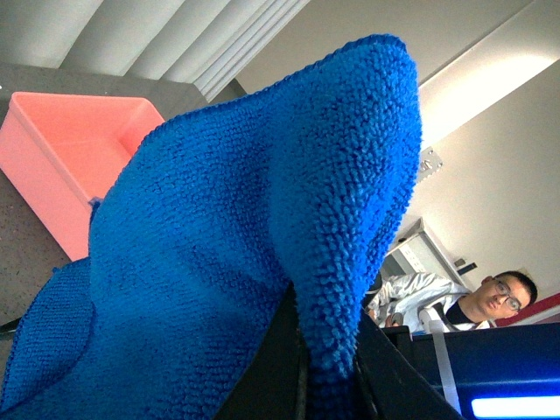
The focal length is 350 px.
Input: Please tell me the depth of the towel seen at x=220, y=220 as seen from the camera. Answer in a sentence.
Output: Along the camera's viewing axis, the towel seen at x=220, y=220 is 11.2 centimetres out.
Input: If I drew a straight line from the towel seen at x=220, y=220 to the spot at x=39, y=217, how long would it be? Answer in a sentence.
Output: Going straight from the towel seen at x=220, y=220 to the spot at x=39, y=217 covers 44.6 centimetres.
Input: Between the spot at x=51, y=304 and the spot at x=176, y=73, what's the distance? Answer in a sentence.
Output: The estimated distance from the spot at x=176, y=73 to the spot at x=51, y=304 is 94.7 centimetres.
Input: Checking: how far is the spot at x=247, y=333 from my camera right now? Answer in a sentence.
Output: The photo places the spot at x=247, y=333 at a depth of 7.0 centimetres.
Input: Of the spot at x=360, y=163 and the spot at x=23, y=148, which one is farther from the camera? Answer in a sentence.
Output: Of the pair the spot at x=23, y=148 and the spot at x=360, y=163, the one farther out is the spot at x=23, y=148.
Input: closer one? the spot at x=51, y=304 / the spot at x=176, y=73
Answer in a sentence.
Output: Of the spot at x=176, y=73 and the spot at x=51, y=304, the one nearer the lens is the spot at x=51, y=304.
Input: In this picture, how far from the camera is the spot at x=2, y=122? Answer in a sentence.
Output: Looking through the camera, the spot at x=2, y=122 is about 47.9 centimetres away.
